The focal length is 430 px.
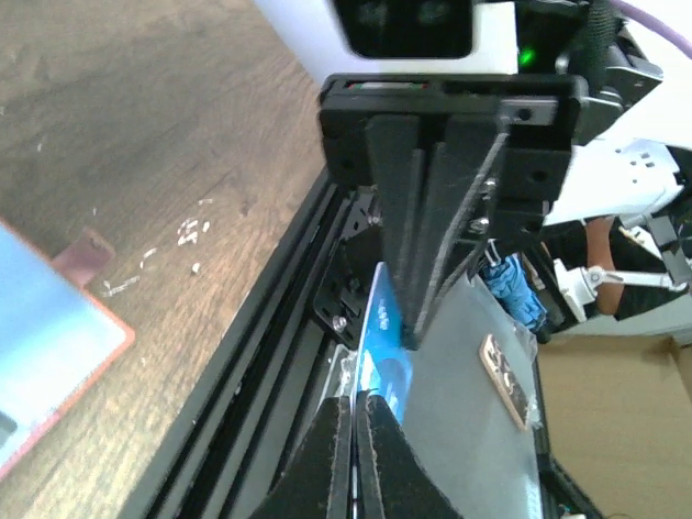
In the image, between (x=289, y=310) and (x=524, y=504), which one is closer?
(x=289, y=310)

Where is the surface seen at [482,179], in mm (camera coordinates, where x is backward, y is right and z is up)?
(-142, 45, 26)

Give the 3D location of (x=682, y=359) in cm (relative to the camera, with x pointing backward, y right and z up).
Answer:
(-276.1, 221.5, -65.4)

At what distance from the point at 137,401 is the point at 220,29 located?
0.41 meters

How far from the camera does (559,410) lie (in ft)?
8.67

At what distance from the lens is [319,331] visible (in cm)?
40.1

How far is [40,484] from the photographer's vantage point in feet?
0.67

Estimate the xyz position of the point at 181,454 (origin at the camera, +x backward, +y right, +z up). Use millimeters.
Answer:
(-262, -101, -120)

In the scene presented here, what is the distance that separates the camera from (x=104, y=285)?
0.27 meters

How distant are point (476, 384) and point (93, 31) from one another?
0.60 metres

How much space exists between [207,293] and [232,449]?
113 millimetres

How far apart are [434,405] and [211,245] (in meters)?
0.32

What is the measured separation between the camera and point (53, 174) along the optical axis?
27.2 centimetres

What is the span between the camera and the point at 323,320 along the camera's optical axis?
399 mm

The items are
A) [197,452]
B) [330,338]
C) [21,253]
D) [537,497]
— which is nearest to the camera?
[21,253]

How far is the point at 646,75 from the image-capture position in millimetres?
229

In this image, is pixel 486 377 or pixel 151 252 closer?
pixel 151 252

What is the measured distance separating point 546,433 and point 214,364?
650 millimetres

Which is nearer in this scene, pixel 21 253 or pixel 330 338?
pixel 21 253

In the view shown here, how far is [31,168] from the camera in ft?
0.86

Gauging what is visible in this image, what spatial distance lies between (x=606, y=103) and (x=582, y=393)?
2993 millimetres

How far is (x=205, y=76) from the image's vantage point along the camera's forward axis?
0.43 m

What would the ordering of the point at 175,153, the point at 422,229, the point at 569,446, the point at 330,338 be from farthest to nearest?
1. the point at 569,446
2. the point at 330,338
3. the point at 175,153
4. the point at 422,229
